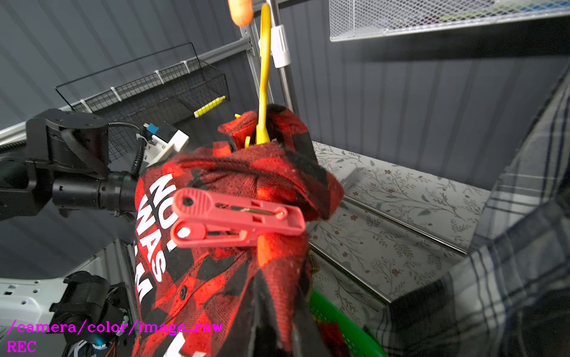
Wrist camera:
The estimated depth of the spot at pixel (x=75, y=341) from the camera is 369 mm.
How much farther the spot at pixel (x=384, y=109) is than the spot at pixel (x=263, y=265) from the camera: 474 mm.
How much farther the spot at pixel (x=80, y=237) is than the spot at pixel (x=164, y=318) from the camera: 472 mm.
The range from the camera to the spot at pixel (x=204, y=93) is 712 mm.
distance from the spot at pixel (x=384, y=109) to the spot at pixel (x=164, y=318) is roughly 615 mm
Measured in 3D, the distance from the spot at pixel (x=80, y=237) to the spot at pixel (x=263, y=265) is 821 mm.
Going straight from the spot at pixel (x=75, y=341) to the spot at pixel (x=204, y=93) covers 664 mm.
